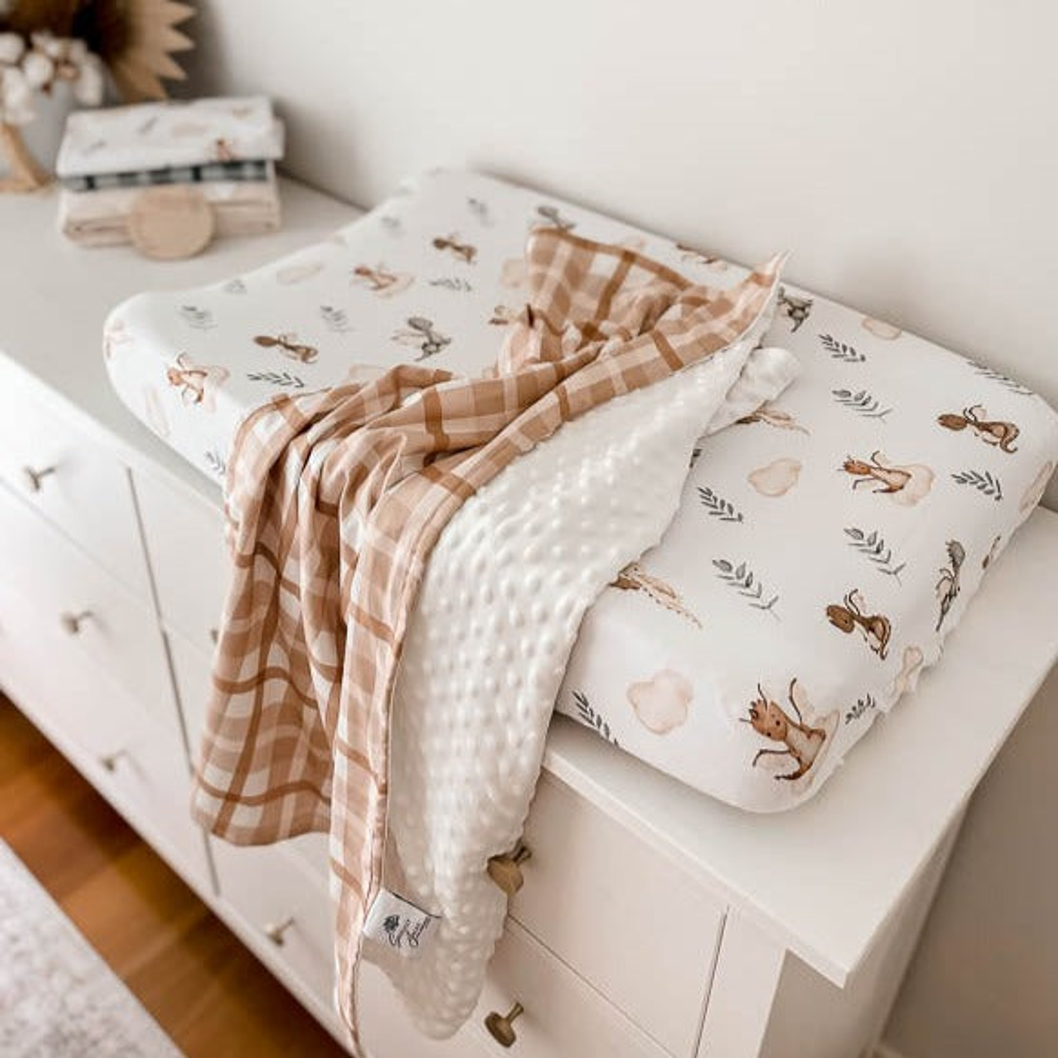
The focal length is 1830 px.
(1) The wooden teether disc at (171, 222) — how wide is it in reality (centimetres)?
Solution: 8.3 cm.
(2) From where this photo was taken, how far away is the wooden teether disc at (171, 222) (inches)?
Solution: 72.7 in.
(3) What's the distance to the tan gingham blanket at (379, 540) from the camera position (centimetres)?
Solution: 135.0 cm.
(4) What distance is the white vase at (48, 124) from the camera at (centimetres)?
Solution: 200.2 cm.
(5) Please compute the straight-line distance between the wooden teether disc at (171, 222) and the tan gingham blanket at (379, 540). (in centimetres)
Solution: 63.9 cm.
